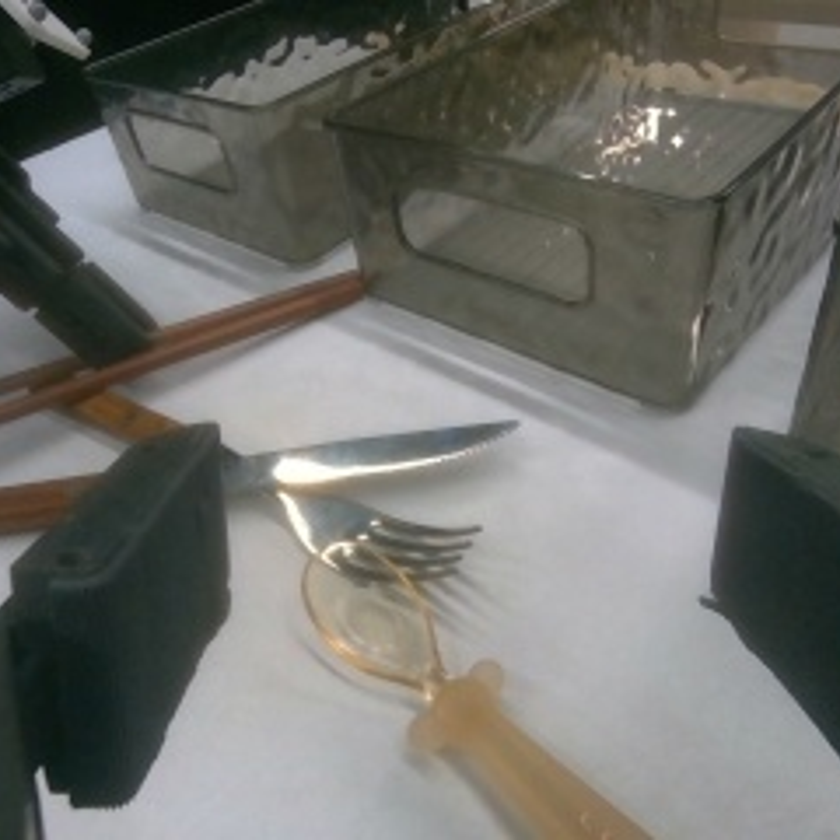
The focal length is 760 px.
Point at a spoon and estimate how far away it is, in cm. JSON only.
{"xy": [369, 617], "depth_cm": 20.9}
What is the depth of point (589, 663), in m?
0.19
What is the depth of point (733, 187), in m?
0.20
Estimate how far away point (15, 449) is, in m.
0.29
